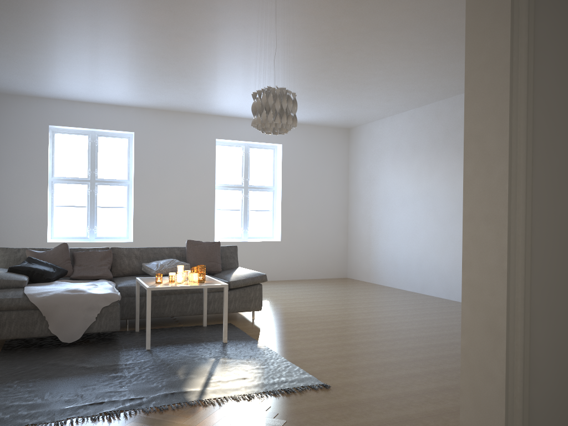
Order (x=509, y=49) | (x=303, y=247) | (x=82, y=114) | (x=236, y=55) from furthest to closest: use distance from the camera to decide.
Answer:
1. (x=303, y=247)
2. (x=82, y=114)
3. (x=236, y=55)
4. (x=509, y=49)

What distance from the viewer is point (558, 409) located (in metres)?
1.22

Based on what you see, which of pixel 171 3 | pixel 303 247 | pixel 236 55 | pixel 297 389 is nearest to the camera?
pixel 297 389

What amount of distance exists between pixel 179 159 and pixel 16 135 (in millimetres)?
2328

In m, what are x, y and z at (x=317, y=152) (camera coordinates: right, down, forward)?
(0.61, -1.24, 8.96)

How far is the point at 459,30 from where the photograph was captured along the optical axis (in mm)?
4417

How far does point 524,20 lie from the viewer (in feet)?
3.77

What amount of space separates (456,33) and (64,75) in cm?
450

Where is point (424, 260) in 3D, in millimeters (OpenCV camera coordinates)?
(2071, 584, 7242)

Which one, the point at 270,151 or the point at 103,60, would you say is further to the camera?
the point at 270,151

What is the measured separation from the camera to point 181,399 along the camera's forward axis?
286 cm

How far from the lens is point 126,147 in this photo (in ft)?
25.8

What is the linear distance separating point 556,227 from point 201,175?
284 inches

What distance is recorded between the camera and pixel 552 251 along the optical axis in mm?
1207

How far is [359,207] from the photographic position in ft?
29.1

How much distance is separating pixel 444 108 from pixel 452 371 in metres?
4.44

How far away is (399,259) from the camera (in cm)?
780

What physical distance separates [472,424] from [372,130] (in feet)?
25.1

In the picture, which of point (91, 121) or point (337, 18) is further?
point (91, 121)

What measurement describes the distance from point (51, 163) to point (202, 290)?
12.9ft

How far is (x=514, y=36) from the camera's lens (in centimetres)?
116

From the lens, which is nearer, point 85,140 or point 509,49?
point 509,49

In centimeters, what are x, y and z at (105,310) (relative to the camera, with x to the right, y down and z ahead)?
(-151, 76, 415)
